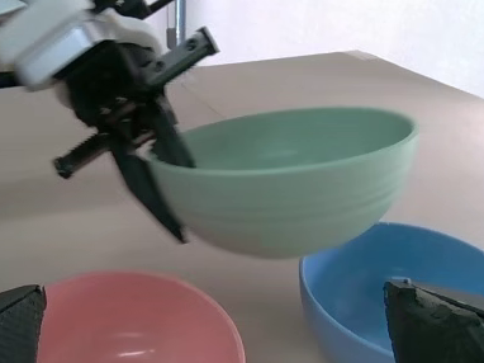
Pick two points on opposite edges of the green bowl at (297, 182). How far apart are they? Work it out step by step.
True size ≈ 11.4 cm
Opposite edges: (165, 197), (408, 170)
Apparent size = √((408 − 165)² + (197 − 170)²) = 244 px
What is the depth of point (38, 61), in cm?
23.5
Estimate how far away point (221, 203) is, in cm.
22.4
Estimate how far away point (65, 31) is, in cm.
22.9
